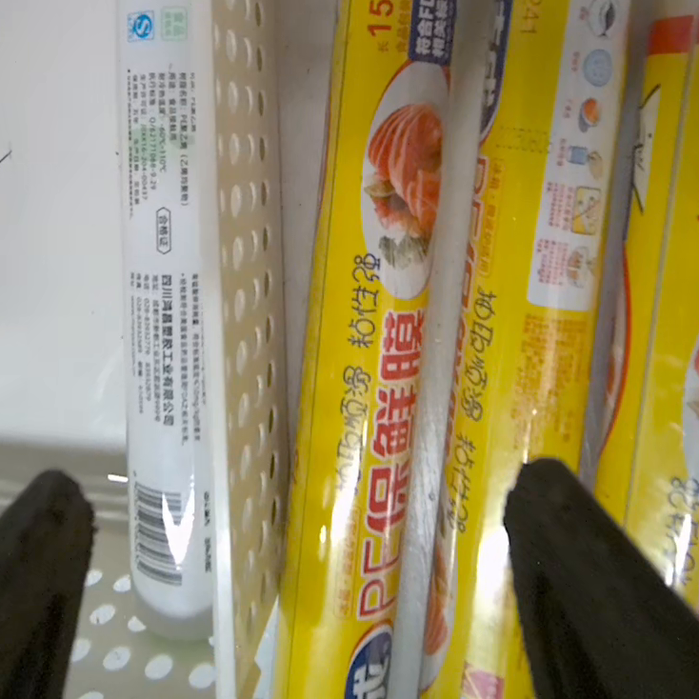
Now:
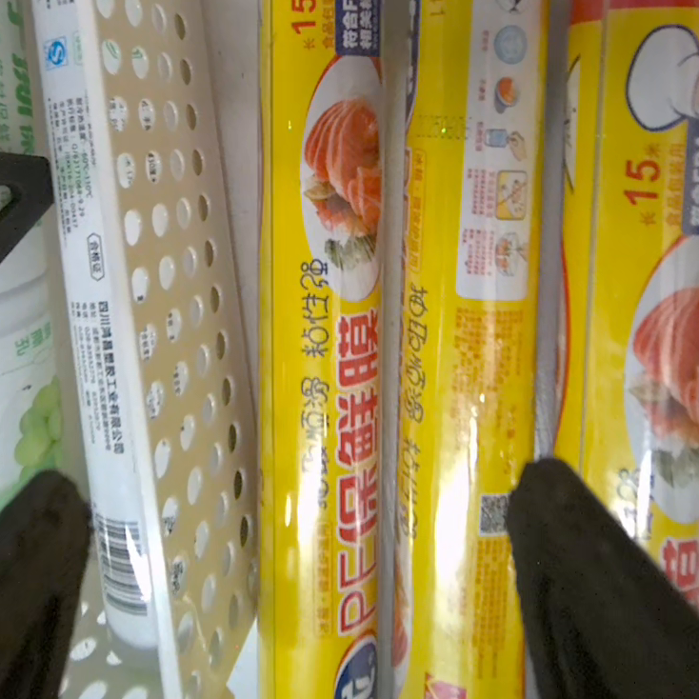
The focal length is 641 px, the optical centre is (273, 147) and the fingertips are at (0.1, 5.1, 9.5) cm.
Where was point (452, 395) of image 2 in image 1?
[514, 397]
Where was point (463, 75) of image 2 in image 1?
[550, 93]
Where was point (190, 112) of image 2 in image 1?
[260, 100]
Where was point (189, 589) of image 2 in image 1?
[236, 561]
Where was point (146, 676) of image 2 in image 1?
[173, 644]
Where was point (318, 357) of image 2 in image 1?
[363, 349]
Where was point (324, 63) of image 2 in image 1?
[395, 66]
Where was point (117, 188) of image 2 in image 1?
[216, 165]
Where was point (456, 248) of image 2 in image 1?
[530, 256]
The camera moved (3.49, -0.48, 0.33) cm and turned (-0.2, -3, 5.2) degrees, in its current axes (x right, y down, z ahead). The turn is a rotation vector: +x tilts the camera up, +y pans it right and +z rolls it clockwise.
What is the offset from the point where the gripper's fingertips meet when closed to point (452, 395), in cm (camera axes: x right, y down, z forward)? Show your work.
Same point in image 1: (514, 397)
Lens distortion: small
Without the rotation = (514, 397) rotated by (0.2, 3, -5.2) degrees = (575, 375)
Disparity in x = 575 − 452 = 123 px
Pixels from centre = 575 − 273 = 302 px
Depth = (focal length × move right − pixels from centre × move ahead) ÷ disparity = (641 × 3.49 − 302 × 0.33) ÷ 123 = (2237.09 − 99.66) ÷ 123 = 2137.43 ÷ 123 = 17.4 cm
Right of the camera ≈ 4.9 cm
Down from the camera ≈ 6.3 cm
From the fingertips = (right, down, depth) − fingertips = (4.9, 6.3, 17.4) − (0.1, 5.1, 9.5) = (4.8, 1.2, 7.9) cm
Between the fingers? no
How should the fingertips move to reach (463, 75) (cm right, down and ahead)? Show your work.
Same point in image 1: (550, 93)
Lens distortion: small
Without the rotation = (550, 93) rotated by (0.2, 3, -5.2) degrees = (584, 62)
Disparity in x = 584 − 463 = 121 px
Pixels from centre = 584 − 273 = 311 px
Depth = (focal length × move right − pixels from centre × move ahead) ÷ disparity = (641 × 3.49 − 311 × 0.33) ÷ 121 = (2237.09 − 102.63) ÷ 121 = 2134.46 ÷ 121 = 17.6 cm
Right of the camera = (x − centre x) × depth ÷ focal length = (463 − 273) × 17.6 ÷ 641 = 5.2 cm
Down from the camera = (y − centre y) × depth ÷ focal length = (75 − 147) × 17.6 ÷ 641 = -2.0 cm
From the fingertips = (right, down, depth) − fingertips = (5.2, -2.0, 17.6) − (0.1, 5.1, 9.5) = (5.1, -7.1, 8.1) cm
Between the fingers? no
